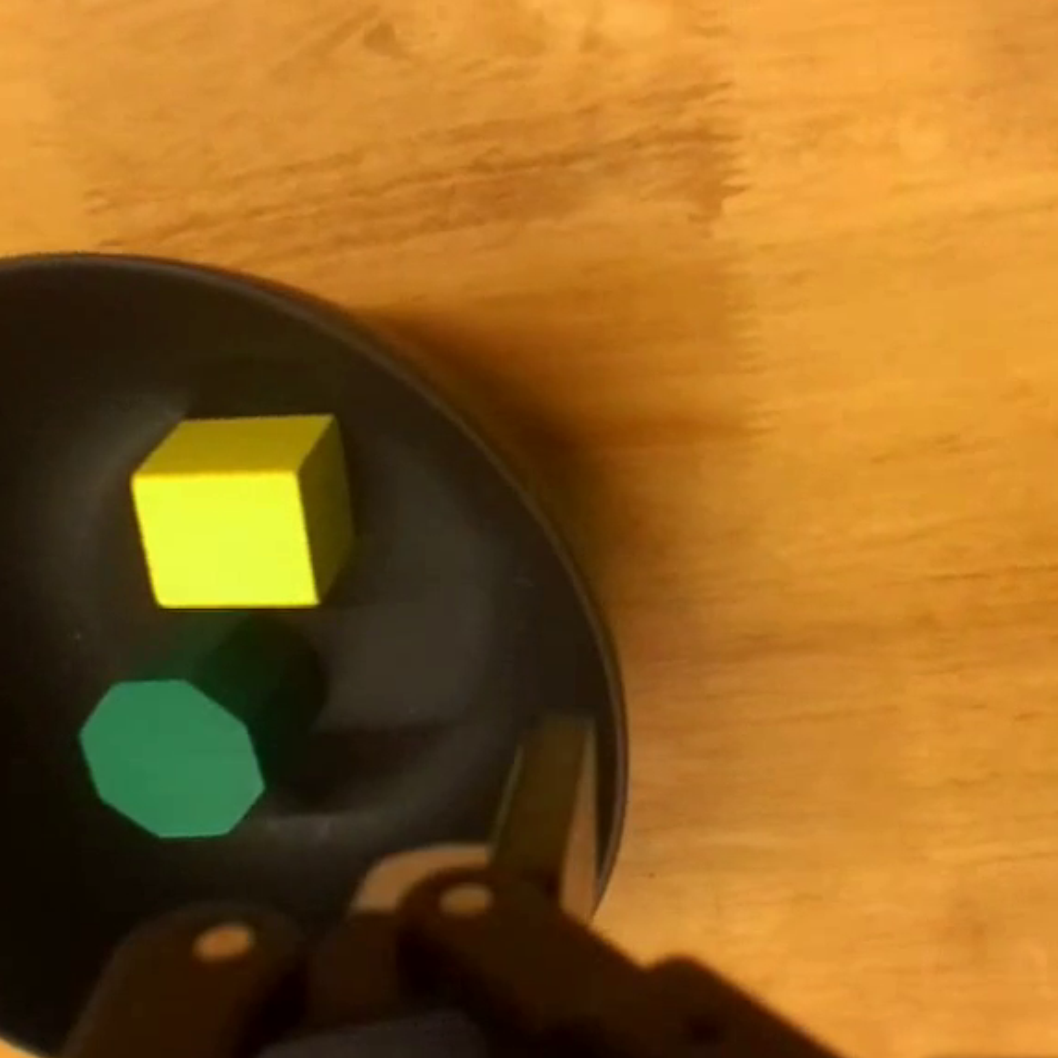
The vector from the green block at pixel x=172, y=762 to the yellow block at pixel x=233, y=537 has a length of 50 mm.
